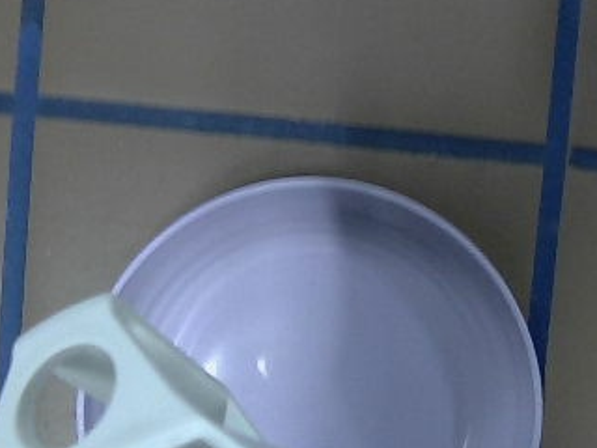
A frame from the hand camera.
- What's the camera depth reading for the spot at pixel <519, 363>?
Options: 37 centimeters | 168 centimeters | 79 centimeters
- 37 centimeters
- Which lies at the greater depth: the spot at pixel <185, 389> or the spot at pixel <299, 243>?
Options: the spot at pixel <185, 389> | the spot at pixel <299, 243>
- the spot at pixel <299, 243>
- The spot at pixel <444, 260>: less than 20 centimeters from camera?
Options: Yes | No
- No
